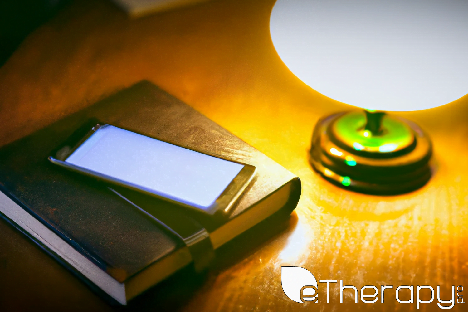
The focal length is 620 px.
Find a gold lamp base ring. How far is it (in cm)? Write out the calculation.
Pixel: (371, 153)
Edge pixels: (312, 142), (428, 162)
Apparent size = sqrt((428 - 312)^2 + (162 - 142)^2) = 118 px
True size ≈ 9.5 cm
Distance from the camera = focal length * true size / apparent size = 620 * 9.5 / 118 = 49.9 cm
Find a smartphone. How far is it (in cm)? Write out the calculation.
Pixel: (156, 168)
Edge pixels: (60, 146), (245, 188)
Apparent size = sqrt((245 - 60)^2 + (188 - 146)^2) = 190 px
True size ≈ 13.7 cm
Distance from the camera = focal length * true size / apparent size = 620 * 13.7 / 190 = 44.7 cm
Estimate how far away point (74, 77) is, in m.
0.629
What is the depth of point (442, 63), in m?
0.384
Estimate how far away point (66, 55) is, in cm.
66.2
